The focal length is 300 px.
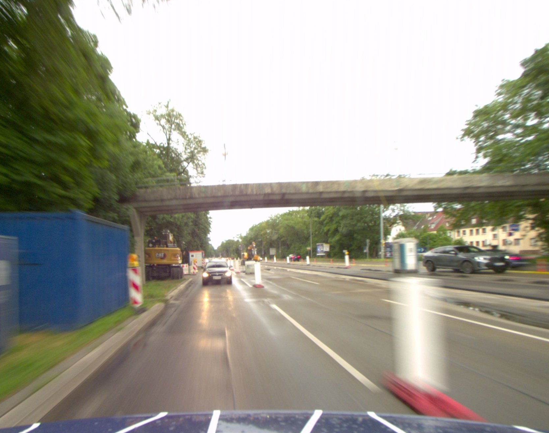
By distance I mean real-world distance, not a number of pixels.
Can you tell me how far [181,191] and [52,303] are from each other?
12371mm

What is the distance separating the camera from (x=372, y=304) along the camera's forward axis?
32.3 ft

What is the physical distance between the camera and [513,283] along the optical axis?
1428 cm

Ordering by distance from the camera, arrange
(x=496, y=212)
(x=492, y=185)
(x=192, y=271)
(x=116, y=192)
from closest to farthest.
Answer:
(x=116, y=192), (x=492, y=185), (x=192, y=271), (x=496, y=212)

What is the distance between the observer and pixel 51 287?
4.88 meters

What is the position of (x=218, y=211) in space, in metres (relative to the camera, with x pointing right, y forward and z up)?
(-3.89, 20.34, 0.36)

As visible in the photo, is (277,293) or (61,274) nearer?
(61,274)

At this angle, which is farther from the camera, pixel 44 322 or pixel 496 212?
pixel 496 212

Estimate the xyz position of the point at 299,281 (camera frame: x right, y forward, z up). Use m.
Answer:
(1.37, 18.31, -3.93)

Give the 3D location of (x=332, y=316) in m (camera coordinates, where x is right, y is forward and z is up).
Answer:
(1.48, 8.09, -2.65)

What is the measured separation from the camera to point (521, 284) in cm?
1373

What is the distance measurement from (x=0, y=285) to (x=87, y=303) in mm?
1750

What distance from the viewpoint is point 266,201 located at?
18.1 metres

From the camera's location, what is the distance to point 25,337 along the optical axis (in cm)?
463

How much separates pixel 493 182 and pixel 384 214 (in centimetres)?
3909

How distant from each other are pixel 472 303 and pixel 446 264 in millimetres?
11585

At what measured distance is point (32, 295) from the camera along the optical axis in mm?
4788

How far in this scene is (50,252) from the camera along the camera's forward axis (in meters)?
4.95

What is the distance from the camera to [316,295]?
1229 centimetres

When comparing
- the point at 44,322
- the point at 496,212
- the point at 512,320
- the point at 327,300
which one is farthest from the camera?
the point at 496,212

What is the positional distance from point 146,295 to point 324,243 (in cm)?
6018

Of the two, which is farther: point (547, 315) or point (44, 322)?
point (547, 315)

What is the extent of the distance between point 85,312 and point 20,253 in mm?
1632
